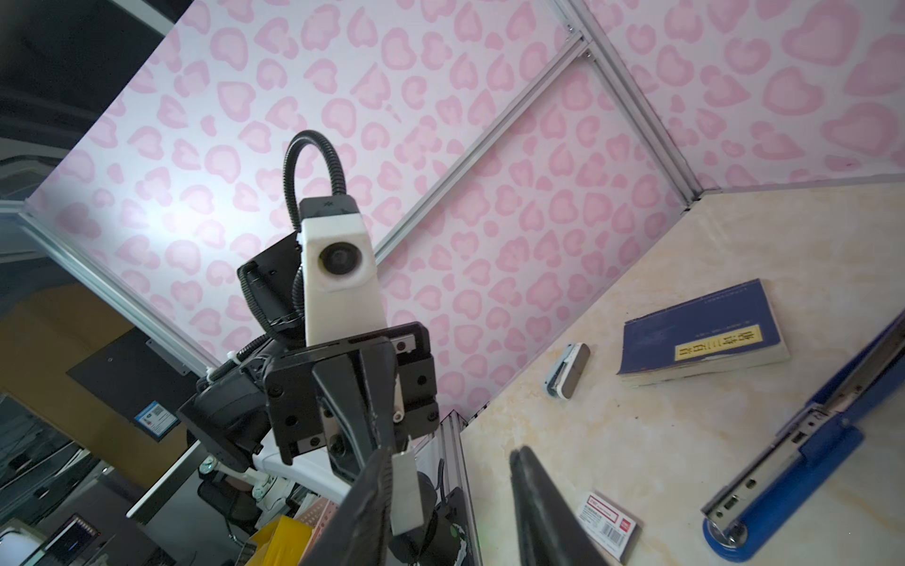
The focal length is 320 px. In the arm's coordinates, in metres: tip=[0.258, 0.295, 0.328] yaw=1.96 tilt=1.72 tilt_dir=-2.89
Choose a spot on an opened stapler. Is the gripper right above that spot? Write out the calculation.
Opened stapler: at (784, 470)
Where the gripper would land: below the image
Error right in the image ≈ 0.111 m
Error up in the image ≈ 0.141 m
Image right, in the arm's axes = (cos(yaw), sin(yaw)) = (cos(1.96), sin(1.96)) = (-0.379, 0.925)
Image up, in the arm's axes = (-sin(yaw), cos(yaw)) = (-0.925, -0.379)
Move = error right · image right + error up · image up = 0.111 · (-0.379, 0.925) + 0.141 · (-0.925, -0.379) = (-0.172, 0.049) m
New position = tip + move = (0.258, 0.295) + (-0.172, 0.049) = (0.086, 0.344) m
Distance to move = √((-0.172)² + 0.049²) = 0.179 m
Lined up (within 0.02 m)? 0.179 ≥ 0.02, so no
